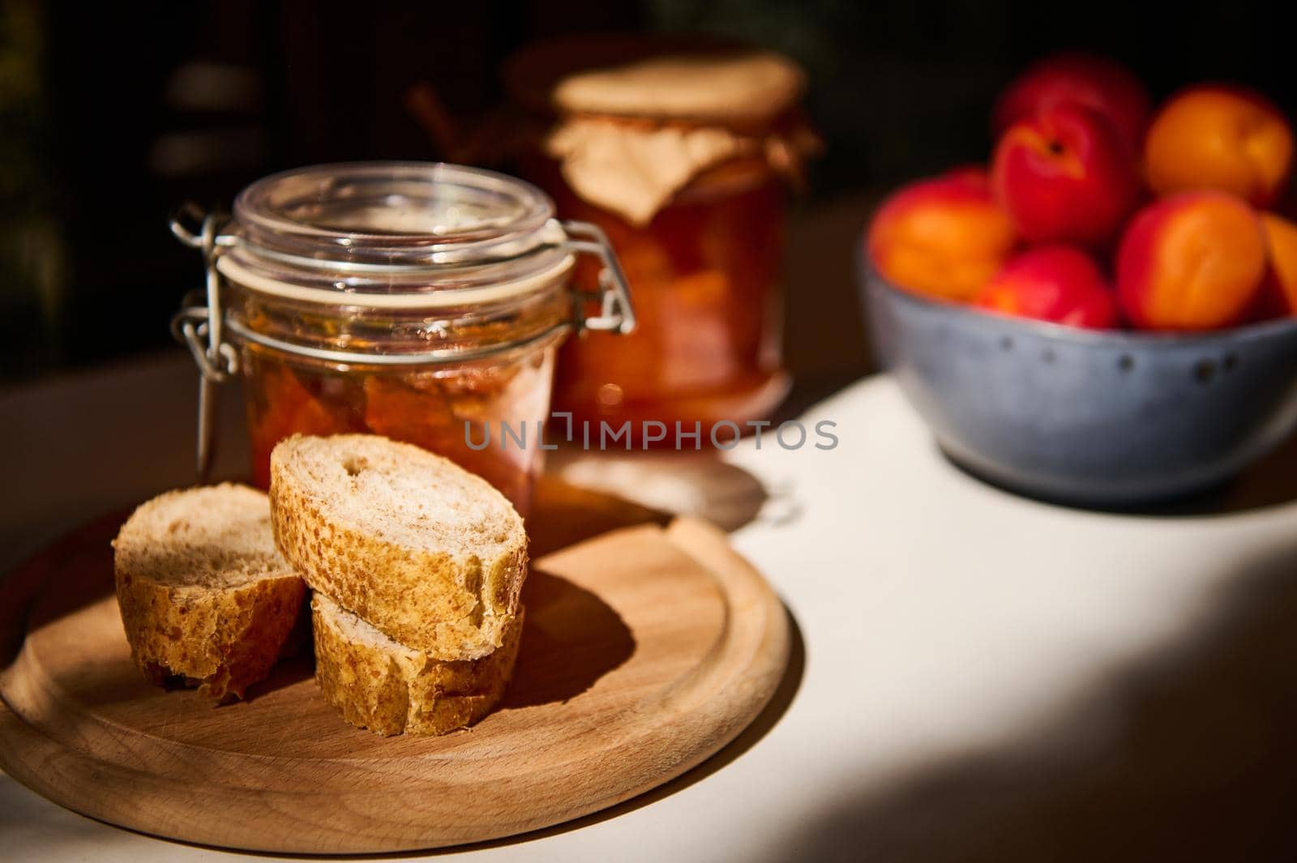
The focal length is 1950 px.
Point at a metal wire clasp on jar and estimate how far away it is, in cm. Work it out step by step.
Position in the image: (393, 309)
Endpoints: (187, 302), (631, 314)
Size in pixels = √((631 − 187)² + (314 − 302)²) = 444 px
Physical size ≈ 12.9 cm
Depth = focal length × physical size ÷ size in pixels = 1950 × 12.9 ÷ 444 = 56.7 cm
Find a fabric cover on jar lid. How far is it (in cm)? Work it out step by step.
Position in the image: (659, 114)
Endpoints: (514, 93), (804, 125)
Size in pixels = √((804 − 514)² + (125 − 93)²) = 292 px
Physical size ≈ 9.9 cm
Depth = focal length × physical size ÷ size in pixels = 1950 × 9.9 ÷ 292 = 66.1 cm
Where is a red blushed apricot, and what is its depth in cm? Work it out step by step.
Position in the image: (1065, 177)
Endpoints: (1002, 136), (1126, 215)
Size in pixels = √((1126 − 1002)² + (215 − 136)²) = 147 px
Physical size ≈ 4.9 cm
Depth = focal length × physical size ÷ size in pixels = 1950 × 4.9 ÷ 147 = 65.0 cm
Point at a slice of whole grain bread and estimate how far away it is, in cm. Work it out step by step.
Position in the image: (400, 540)
Endpoints: (272, 455), (514, 613)
Size in pixels = √((514 − 272)² + (613 − 455)²) = 289 px
Physical size ≈ 7.7 cm
Depth = focal length × physical size ÷ size in pixels = 1950 × 7.7 ÷ 289 = 52.0 cm
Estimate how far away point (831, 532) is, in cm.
66.3
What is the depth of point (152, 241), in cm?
88.3
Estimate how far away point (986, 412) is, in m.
0.659
